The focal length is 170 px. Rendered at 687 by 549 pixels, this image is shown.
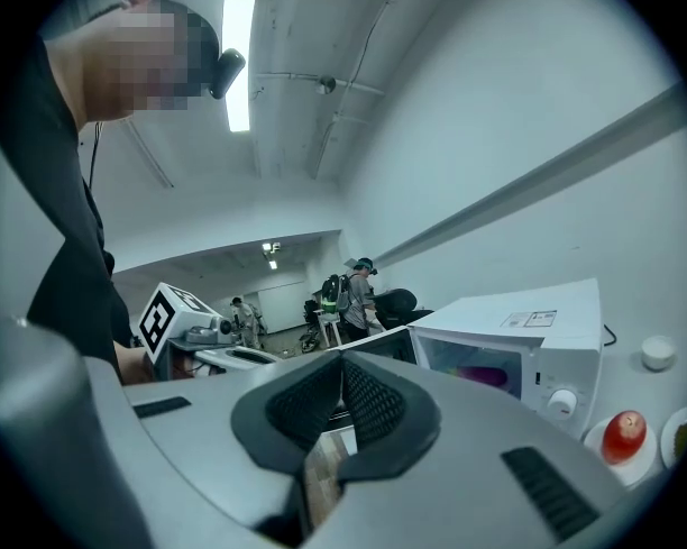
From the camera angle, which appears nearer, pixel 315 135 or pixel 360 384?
pixel 360 384

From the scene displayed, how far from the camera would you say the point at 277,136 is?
180.7cm

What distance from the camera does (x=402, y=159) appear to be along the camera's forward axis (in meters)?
1.430

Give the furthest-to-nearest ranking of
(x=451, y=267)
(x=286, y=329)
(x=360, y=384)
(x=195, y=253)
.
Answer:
(x=286, y=329)
(x=195, y=253)
(x=451, y=267)
(x=360, y=384)

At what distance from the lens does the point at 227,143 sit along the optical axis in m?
1.701

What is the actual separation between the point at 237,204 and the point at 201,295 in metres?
3.582

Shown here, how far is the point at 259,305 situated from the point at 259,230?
306.4 centimetres

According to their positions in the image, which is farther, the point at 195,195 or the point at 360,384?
the point at 195,195

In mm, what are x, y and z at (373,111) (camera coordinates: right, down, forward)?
(347, -1916, 1505)

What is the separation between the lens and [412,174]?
1.389 m

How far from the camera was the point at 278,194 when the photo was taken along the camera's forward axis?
7.989ft

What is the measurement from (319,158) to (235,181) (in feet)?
4.534

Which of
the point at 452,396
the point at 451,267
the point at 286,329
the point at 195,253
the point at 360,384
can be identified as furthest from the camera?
the point at 286,329

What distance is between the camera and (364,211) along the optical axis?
2311 millimetres

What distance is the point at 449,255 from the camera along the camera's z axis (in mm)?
1416

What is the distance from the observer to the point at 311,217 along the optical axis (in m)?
2.565

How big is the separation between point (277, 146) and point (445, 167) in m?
2.194

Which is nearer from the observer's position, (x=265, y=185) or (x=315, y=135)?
(x=315, y=135)

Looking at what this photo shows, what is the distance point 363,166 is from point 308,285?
12.437 feet

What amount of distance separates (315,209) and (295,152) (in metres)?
0.955

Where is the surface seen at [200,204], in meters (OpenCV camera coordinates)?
(-2.157, -1.030, 1.994)

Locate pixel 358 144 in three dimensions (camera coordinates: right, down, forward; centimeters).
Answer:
(20.3, -176.8, 195.1)

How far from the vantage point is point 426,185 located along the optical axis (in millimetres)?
1299
